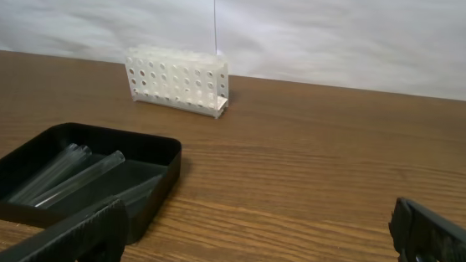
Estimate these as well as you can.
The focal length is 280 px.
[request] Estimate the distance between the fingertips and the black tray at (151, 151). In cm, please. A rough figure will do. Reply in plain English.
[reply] The black tray sits 30 cm from the gripper's fingertips.
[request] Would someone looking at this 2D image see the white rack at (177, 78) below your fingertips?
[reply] No.
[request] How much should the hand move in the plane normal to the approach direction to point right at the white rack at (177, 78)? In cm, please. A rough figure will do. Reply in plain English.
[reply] To line the gripper up with the white rack at (177, 78) in its own frame, it should move 15 cm to the left and 7 cm down.
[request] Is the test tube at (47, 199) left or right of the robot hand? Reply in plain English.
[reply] Aligning the TCP with the test tube at (47, 199) requires a shift to the left.
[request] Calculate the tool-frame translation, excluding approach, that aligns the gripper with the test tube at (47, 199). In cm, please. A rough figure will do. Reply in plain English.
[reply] Aligning the claw with the test tube at (47, 199) in the tool frame takes 24 cm to the left and 14 cm down.
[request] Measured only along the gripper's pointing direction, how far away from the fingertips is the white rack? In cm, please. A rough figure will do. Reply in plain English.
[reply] Moving straight along its axis, the tool tip reaches the level of the white rack after 38 cm.
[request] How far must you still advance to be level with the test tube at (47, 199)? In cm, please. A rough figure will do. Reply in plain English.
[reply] The remaining forward travel before the fingers are even with the test tube at (47, 199) is 16 cm.
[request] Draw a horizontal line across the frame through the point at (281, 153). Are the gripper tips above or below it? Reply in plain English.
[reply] In the frame, the gripper tips are below the point at (281, 153).
